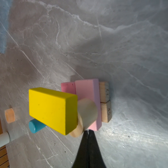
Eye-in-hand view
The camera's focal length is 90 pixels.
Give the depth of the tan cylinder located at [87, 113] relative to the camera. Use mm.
about 96 mm
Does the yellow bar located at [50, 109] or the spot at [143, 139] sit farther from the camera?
the spot at [143, 139]
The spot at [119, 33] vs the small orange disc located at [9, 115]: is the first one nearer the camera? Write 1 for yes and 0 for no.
1
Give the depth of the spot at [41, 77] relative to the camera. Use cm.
about 23 cm
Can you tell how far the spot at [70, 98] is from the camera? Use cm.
about 8 cm
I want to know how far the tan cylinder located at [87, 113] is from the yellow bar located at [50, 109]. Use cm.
about 4 cm
